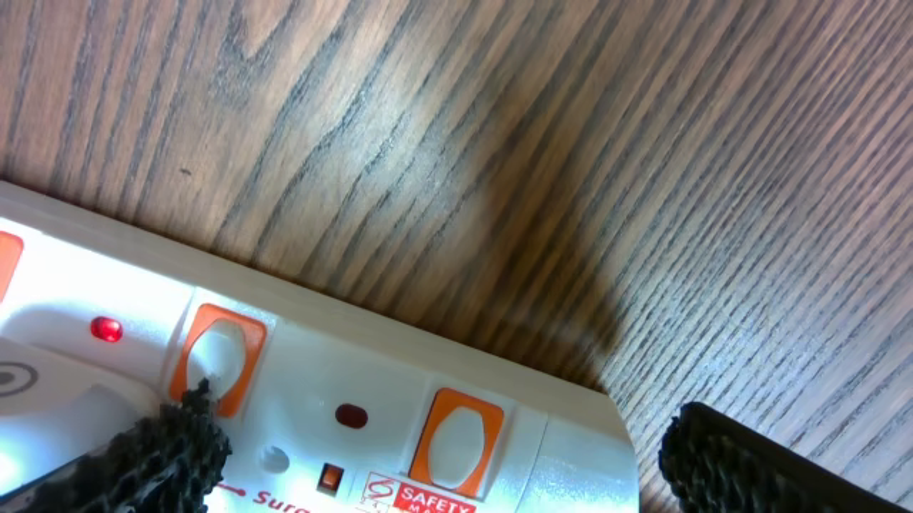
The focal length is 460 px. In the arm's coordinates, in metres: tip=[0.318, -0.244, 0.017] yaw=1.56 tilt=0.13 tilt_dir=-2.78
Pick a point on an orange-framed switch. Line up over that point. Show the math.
Orange-framed switch: pixel (460, 436)
Where the gripper would land: (452, 415)
Gap right in the picture ≈ 0.002 m
Gap up in the picture ≈ -0.005 m
Picture right, in the arm's axes = (cos(yaw), sin(yaw)) = (cos(1.56), sin(1.56)) = (0.011, 1.000)
Picture up, in the arm's axes = (-sin(yaw), cos(yaw)) = (-1.000, 0.011)
Move = gap right × picture right + gap up × picture up = 0.002 × (0.011, 1.000) + (-0.005) × (-1.000, 0.011) = (0.005, 0.002) m
Target = tip + move = (0.318, -0.244) + (0.005, 0.002) = (0.323, -0.242) m
Length of the move = √(0.005² + 0.002²) = 0.005 m
Lined up to begin with (within 0.02 m)? 0.005 < 0.02, so yes
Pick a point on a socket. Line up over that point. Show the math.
Socket: pixel (572, 442)
Where the gripper would land: (452, 415)
Gap right in the picture ≈ 0.026 m
Gap up in the picture ≈ -0.007 m
Picture right, in the arm's axes = (cos(yaw), sin(yaw)) = (cos(1.56), sin(1.56)) = (0.011, 1.000)
Picture up, in the arm's axes = (-sin(yaw), cos(yaw)) = (-1.000, 0.011)
Move = gap right × picture right + gap up × picture up = 0.026 × (0.011, 1.000) + (-0.007) × (-1.000, 0.011) = (0.007, 0.026) m
Target = tip + move = (0.318, -0.244) + (0.007, 0.026) = (0.325, -0.218) m
Length of the move = √(0.007² + 0.026²) = 0.027 m
Lined up to begin with (within 0.02 m)? 0.027 ≥ 0.02, so no
